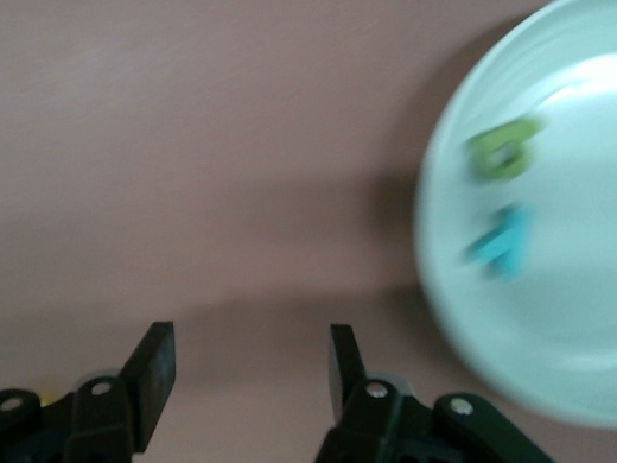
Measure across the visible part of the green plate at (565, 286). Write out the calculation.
True size ~ 17.9 cm
Edges: (538, 12), (538, 411)
Apparent size = 411 - 12 = 399 px
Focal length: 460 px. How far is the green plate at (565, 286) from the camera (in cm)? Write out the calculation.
Depth = focal length * true size / apparent size = 460 * 17.9 / 399 = 20.6 cm
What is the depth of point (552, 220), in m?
0.22
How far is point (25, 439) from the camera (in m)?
0.10
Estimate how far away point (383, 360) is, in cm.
23.1
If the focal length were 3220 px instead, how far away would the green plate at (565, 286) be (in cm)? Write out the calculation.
Depth = focal length * true size / apparent size = 3220 * 17.9 / 399 = 144.5 cm
